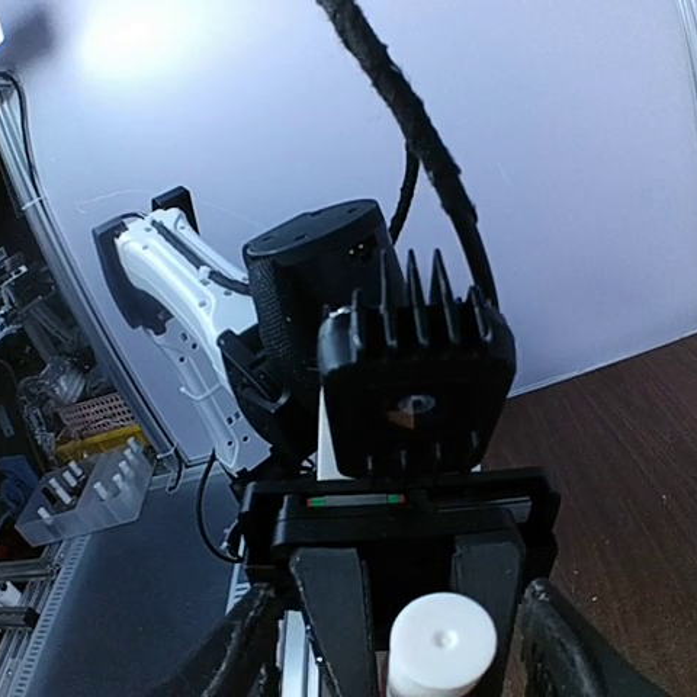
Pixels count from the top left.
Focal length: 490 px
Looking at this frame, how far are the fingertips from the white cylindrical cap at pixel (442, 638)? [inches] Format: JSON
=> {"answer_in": 1.3}
